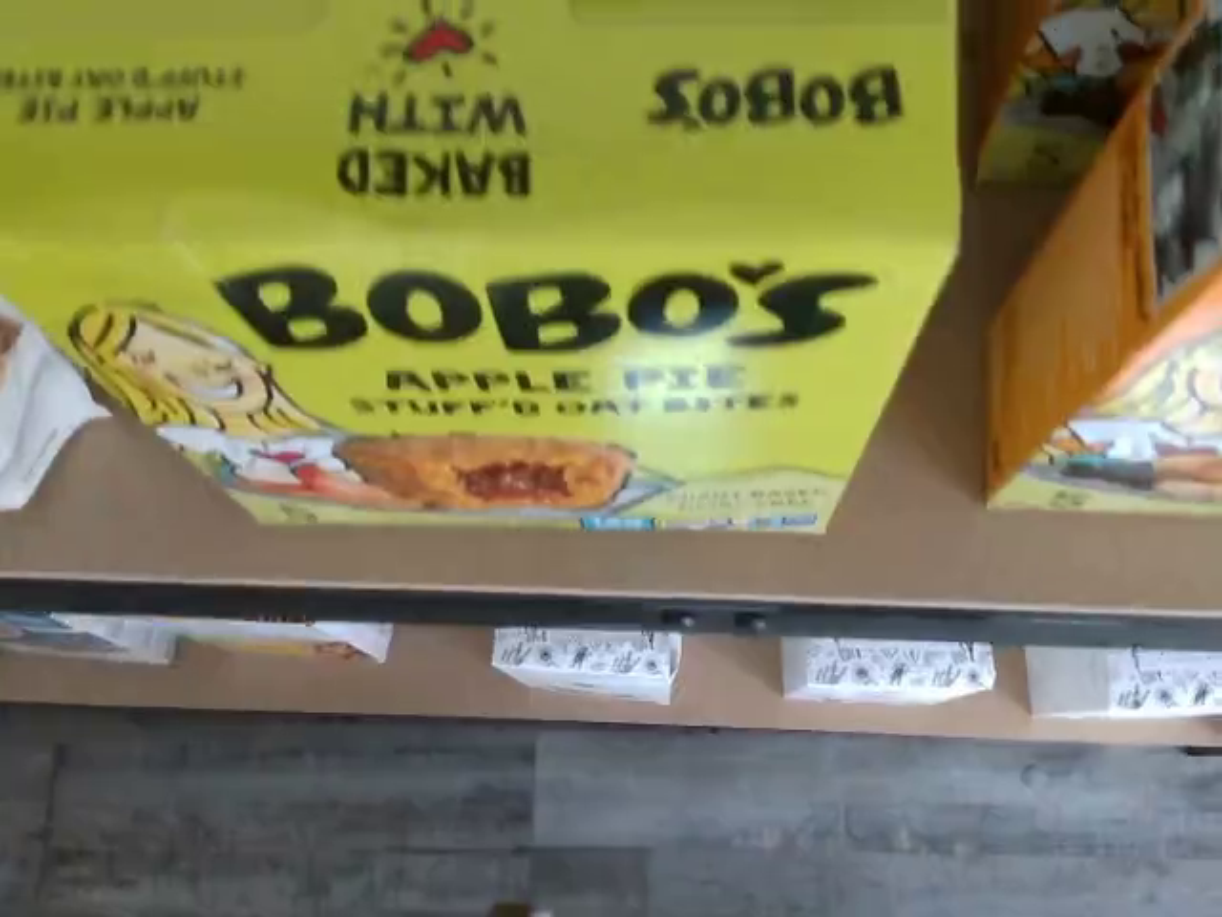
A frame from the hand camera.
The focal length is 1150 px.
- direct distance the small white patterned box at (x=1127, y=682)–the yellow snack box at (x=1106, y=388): 587 mm.
